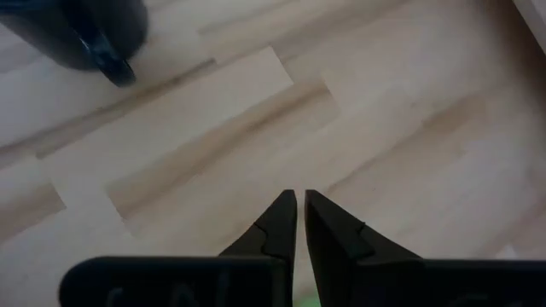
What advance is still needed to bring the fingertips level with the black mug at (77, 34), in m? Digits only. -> 0.075
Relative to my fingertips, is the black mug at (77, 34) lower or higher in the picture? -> higher
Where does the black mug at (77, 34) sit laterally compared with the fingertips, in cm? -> left by 12.4
